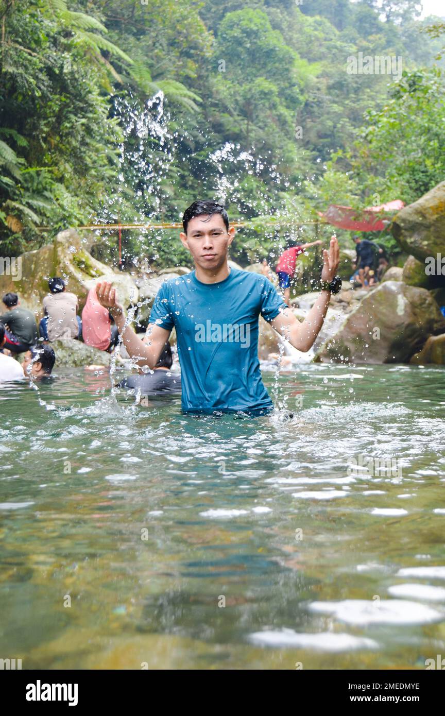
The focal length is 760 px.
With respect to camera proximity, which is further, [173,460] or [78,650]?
[173,460]

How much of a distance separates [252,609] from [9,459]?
2424 mm

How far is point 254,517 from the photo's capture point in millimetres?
2945

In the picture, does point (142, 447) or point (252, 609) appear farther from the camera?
point (142, 447)

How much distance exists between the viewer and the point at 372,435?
4.90 metres

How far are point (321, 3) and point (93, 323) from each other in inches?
2439

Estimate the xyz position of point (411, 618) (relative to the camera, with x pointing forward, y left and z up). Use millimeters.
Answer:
(2029, -504, -694)

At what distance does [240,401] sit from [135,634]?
10.0ft

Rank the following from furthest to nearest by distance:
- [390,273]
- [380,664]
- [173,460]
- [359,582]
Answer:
1. [390,273]
2. [173,460]
3. [359,582]
4. [380,664]

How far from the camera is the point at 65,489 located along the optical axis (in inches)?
136

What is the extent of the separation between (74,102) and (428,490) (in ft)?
61.7

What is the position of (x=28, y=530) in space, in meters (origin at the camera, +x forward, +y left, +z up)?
(2.82, 0.72, -0.64)

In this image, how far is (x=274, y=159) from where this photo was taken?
139 ft

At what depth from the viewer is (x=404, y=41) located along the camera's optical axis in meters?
63.2

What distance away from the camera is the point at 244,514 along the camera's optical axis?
300 centimetres

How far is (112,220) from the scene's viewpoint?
26422 millimetres

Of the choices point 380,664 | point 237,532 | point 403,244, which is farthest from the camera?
point 403,244

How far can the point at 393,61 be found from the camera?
55406 millimetres

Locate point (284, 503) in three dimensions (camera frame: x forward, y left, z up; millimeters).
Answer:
(3156, -257, -600)

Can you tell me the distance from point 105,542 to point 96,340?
9769 millimetres

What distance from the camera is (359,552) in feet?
8.25

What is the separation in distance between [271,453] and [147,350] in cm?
114

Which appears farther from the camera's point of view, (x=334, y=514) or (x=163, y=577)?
(x=334, y=514)
